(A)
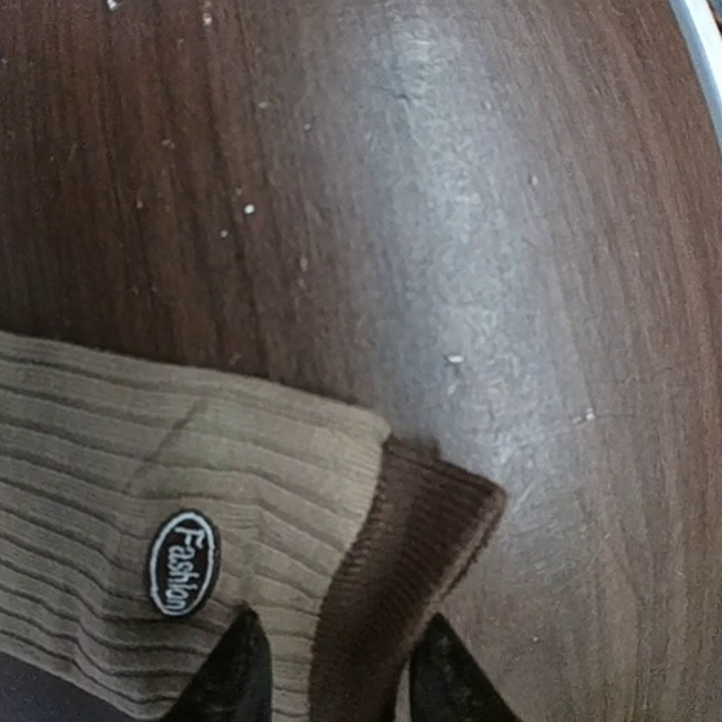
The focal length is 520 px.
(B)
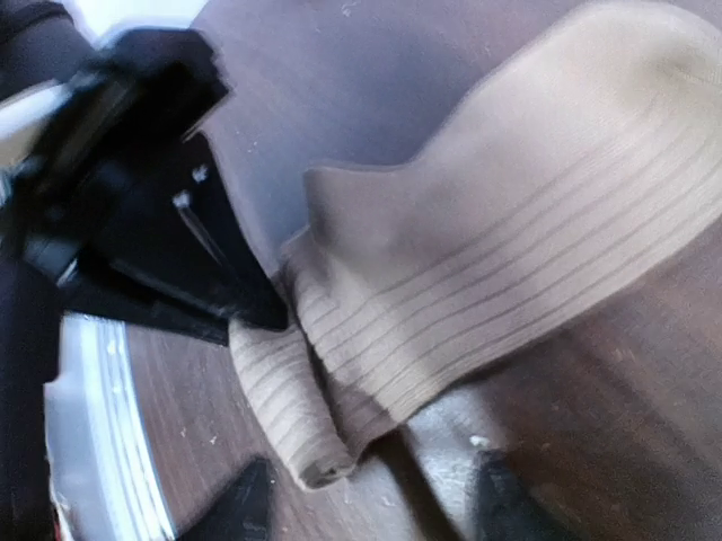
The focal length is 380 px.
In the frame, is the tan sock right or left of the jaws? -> Right
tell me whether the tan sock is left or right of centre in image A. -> Left
